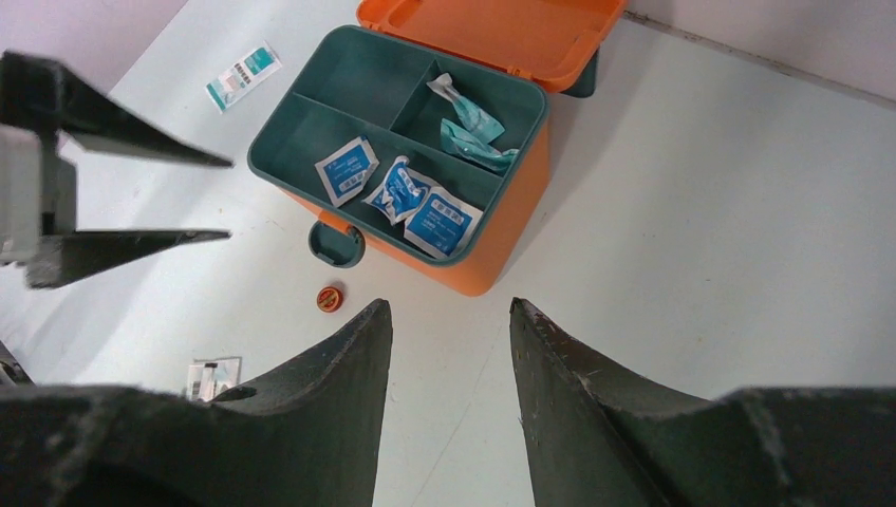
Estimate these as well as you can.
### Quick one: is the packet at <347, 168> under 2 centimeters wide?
no

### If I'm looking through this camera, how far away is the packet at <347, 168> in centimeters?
38.1 centimeters

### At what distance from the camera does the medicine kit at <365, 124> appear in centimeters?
36.7 centimeters

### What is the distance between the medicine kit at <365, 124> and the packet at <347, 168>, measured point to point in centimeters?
4.0 centimeters

